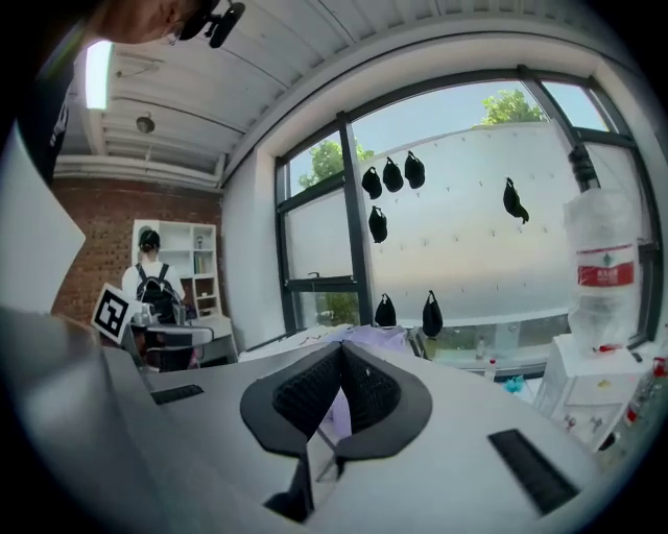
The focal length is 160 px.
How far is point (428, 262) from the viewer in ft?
3.005

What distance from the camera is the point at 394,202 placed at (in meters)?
1.004

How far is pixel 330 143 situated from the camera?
1.253 meters

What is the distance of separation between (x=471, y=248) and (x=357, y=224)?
2.409 feet

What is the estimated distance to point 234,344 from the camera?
57.88 inches

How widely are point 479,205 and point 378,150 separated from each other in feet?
2.669

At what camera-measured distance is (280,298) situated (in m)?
1.543

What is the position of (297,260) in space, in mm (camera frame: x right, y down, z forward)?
(-438, -49, 1477)

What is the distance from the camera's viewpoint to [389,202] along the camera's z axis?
1.019 m

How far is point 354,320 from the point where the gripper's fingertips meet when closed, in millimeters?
1194

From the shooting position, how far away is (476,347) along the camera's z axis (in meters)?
0.755

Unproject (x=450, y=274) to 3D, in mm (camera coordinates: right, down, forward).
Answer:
(645, 58, 846)

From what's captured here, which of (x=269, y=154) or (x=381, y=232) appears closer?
(x=381, y=232)

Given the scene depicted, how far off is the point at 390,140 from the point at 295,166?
105.3 cm

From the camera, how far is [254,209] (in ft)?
4.463

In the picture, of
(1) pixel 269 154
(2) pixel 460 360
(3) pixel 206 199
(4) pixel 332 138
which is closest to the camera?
(2) pixel 460 360

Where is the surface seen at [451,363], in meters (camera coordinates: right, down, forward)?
(0.727, 0.665, 0.838)

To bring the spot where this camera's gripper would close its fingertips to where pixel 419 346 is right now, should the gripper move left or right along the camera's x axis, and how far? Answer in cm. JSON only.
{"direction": "right", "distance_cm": 33.2}

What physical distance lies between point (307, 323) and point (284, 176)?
166.5cm

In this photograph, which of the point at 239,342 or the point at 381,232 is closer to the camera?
the point at 381,232

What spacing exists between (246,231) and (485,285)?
6.627 feet

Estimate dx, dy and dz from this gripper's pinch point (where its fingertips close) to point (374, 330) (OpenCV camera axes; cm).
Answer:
(14.7, 24.6, 58.1)

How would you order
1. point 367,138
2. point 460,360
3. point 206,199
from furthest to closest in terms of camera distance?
1. point 206,199
2. point 367,138
3. point 460,360

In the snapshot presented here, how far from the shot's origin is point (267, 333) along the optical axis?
1389 millimetres

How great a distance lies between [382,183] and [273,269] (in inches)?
49.57

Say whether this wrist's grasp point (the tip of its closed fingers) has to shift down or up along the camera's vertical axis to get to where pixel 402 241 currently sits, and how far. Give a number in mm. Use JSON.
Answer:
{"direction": "up", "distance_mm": 210}

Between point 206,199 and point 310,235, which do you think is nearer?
point 310,235
